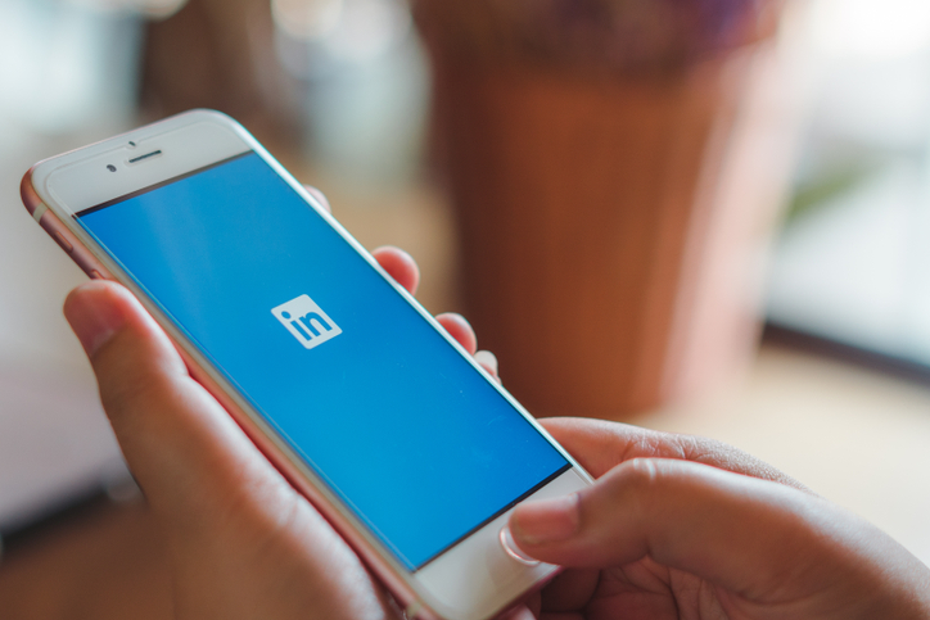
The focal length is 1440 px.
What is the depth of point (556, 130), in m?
0.55
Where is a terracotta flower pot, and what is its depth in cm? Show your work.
Location: (615, 225)
Endpoints: (577, 412), (644, 78)
Span in the image = √((644 − 577)² + (412 − 78)²) = 341 px
Physical span ≈ 13.6 cm
Depth = focal length × physical span ÷ span in the image = 1440 × 13.6 ÷ 341 = 57.4 cm
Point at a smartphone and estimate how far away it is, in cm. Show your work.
Location: (314, 357)
Endpoints: (102, 141), (537, 584)
Span in the image = √((537 − 102)² + (584 − 141)²) = 621 px
Physical span ≈ 12.6 cm
Depth = focal length × physical span ÷ span in the image = 1440 × 12.6 ÷ 621 = 29.2 cm
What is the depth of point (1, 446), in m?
0.37
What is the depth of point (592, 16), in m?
0.52
